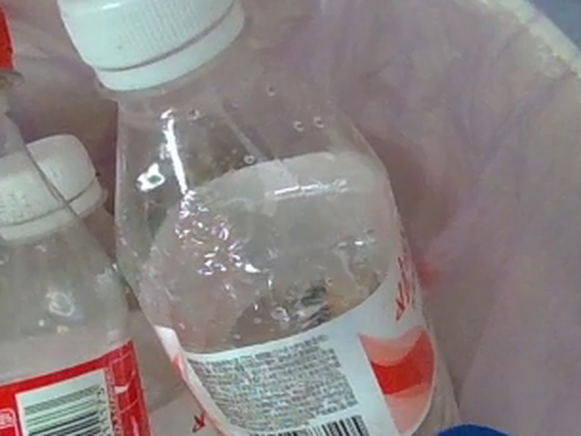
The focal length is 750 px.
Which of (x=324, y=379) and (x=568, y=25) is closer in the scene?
(x=568, y=25)

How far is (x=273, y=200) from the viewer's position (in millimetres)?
142

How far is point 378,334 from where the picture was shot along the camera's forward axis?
0.153 metres

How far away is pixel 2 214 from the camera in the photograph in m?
0.158

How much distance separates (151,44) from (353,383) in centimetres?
7.9

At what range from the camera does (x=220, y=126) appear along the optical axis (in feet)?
0.454

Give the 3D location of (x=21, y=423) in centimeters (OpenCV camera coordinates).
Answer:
(-5.2, 4.0, 14.2)

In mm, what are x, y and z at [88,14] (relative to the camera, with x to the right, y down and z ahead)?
(-34, -35, 124)

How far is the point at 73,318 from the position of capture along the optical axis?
0.505ft

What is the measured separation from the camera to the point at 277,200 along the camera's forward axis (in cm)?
14.2

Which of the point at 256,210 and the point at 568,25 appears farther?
the point at 256,210

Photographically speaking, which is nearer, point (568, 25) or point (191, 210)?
point (568, 25)

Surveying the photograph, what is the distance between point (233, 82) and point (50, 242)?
5.7 cm

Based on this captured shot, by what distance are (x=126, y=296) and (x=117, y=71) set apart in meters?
0.063

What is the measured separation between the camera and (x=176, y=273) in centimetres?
14.9

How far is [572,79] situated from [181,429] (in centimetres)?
13.8

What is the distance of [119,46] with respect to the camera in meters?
0.126

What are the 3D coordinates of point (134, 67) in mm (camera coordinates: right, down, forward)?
(-28, -27, 129)

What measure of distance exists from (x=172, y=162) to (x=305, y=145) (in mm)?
26

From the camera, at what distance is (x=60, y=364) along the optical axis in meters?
0.148

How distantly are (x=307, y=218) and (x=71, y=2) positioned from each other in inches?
2.29
